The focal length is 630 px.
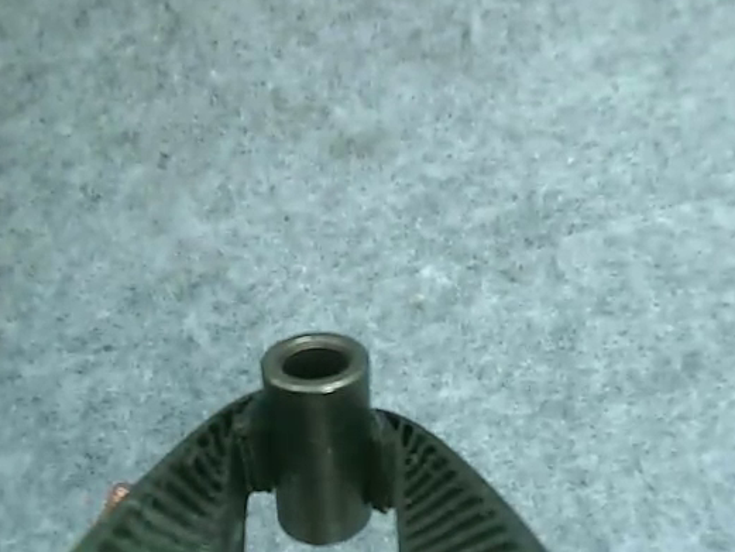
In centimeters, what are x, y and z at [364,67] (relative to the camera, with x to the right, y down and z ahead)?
(-0.1, -5.8, 17.8)

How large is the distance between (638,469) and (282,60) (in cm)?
14.2

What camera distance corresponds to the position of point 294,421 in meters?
0.103

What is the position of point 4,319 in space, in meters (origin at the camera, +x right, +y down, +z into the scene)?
(-0.103, 0.012, 0.179)

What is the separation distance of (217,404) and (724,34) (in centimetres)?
16.2

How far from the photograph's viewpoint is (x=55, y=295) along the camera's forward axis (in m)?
0.179

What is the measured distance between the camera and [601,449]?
152 millimetres

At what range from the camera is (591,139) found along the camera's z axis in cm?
16.6

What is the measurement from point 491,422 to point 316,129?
0.298ft

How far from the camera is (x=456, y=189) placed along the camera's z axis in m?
0.168

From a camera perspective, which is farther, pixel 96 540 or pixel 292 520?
pixel 292 520

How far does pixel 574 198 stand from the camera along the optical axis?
0.538ft

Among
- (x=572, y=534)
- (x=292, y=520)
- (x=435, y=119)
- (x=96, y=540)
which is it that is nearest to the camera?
(x=96, y=540)

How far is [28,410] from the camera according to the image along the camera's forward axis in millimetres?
174

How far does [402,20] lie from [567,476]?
128 mm

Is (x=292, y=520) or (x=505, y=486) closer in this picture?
(x=292, y=520)

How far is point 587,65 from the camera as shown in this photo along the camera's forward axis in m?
0.170
